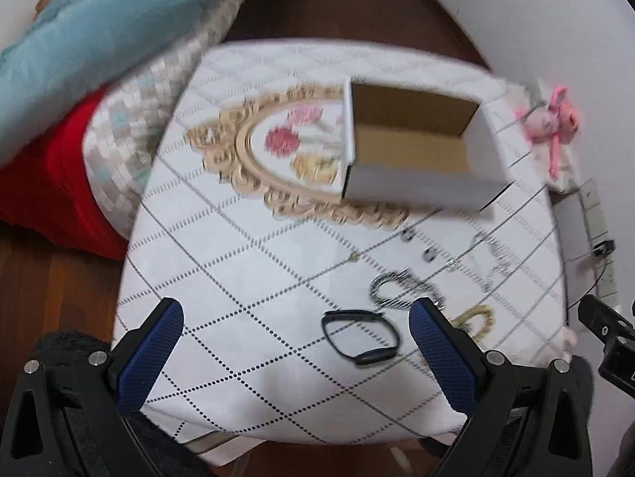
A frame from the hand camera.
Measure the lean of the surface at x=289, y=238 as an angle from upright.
~90°
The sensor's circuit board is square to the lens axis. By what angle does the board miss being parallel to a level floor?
~19°
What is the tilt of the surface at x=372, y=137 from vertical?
~89°
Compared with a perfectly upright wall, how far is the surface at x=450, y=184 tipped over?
~0°
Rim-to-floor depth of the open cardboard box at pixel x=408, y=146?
~67 mm
